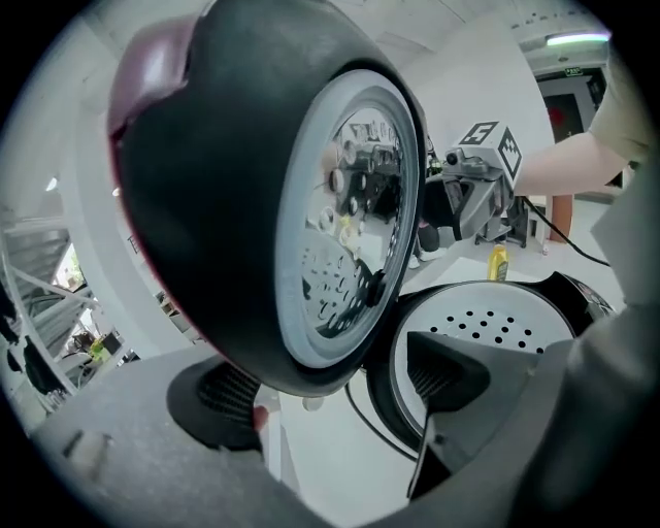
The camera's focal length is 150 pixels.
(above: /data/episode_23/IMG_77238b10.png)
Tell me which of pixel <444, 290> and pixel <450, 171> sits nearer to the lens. Pixel <450, 171>, by the look of it.
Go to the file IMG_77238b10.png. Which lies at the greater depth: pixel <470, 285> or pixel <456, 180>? Pixel <470, 285> lies farther out.
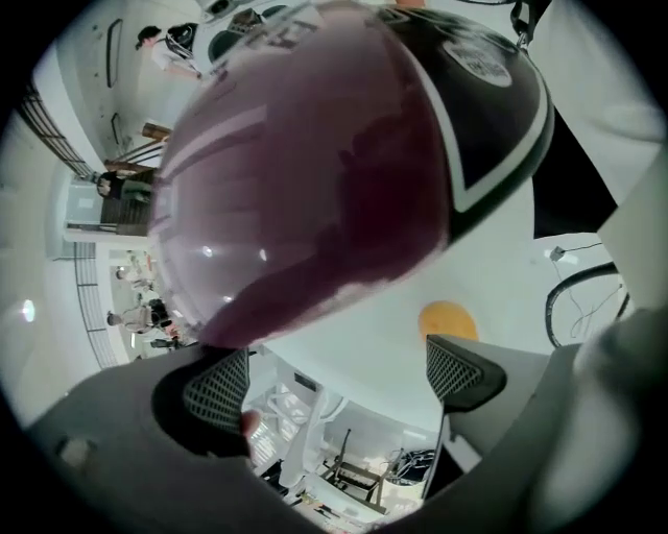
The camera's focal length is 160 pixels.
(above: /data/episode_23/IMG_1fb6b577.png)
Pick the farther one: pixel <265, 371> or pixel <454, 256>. Pixel <265, 371> sits farther back.
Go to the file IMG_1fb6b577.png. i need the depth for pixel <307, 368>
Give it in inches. It's roughly 13.1 in from the lens.
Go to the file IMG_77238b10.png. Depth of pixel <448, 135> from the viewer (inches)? Approximately 63.5 in.
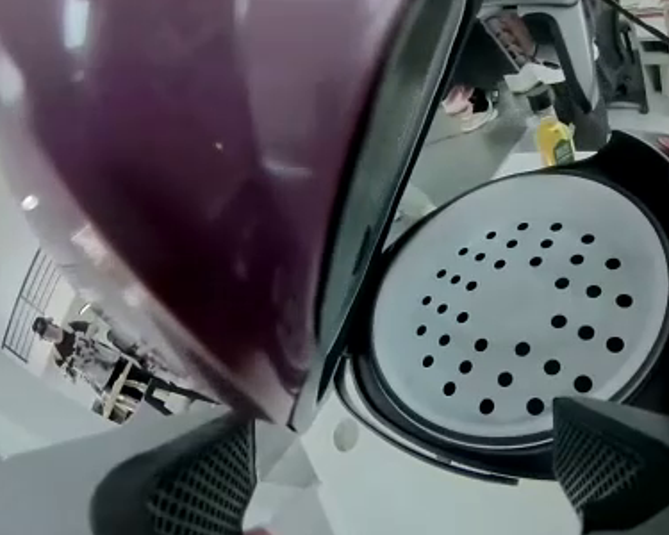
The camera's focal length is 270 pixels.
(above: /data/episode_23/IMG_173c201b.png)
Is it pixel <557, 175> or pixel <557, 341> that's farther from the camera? Pixel <557, 175> is deeper.
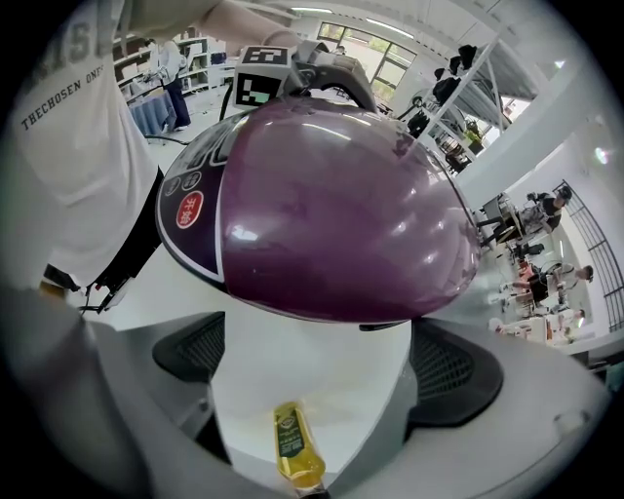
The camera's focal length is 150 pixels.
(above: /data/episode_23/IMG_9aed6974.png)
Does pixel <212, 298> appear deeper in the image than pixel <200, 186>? yep
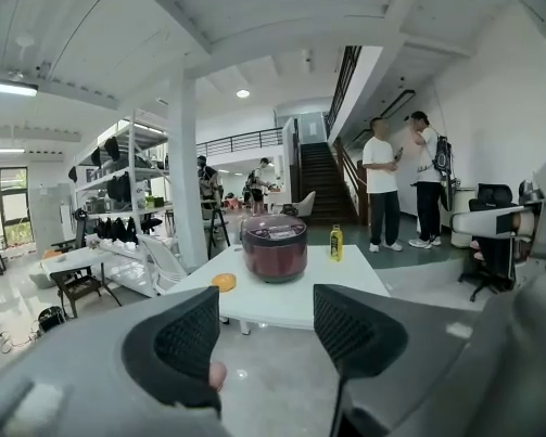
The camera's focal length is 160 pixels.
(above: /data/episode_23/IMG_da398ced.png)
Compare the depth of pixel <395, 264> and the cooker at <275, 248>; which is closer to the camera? It's the cooker at <275, 248>.
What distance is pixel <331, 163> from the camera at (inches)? 197.4 in or so.
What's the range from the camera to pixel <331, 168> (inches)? Looks like 190.5 in.
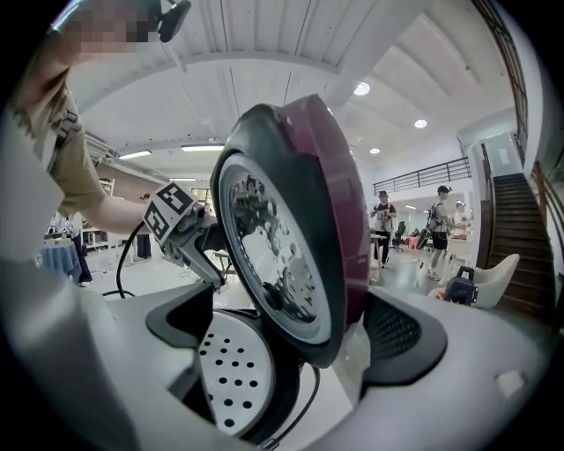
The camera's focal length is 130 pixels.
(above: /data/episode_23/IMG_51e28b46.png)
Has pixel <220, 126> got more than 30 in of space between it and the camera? yep
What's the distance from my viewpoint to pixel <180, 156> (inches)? Looks like 119.6 in.
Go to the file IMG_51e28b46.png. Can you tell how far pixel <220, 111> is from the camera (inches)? Its depth is about 64.9 in.
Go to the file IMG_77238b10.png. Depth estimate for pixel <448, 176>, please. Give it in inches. I'd say 7.1 in.
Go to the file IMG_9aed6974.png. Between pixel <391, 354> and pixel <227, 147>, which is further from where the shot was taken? Pixel <391, 354> lies farther out.
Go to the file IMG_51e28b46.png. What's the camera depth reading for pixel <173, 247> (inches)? 6.9 in, roughly.
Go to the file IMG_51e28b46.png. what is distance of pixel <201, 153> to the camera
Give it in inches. Approximately 120.4 in.
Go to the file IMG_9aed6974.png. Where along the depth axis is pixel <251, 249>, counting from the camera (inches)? Roughly 3.0 in.
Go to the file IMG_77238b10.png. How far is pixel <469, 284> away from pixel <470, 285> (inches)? It comes to 0.1 in.
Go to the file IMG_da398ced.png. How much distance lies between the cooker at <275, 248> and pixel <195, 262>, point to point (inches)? 59.2 in or so.
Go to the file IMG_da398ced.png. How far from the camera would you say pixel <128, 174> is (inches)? Pixel <128, 174> sits about 44.7 in away.
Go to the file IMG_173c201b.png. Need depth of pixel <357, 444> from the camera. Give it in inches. Somewhere near 15.1 in.
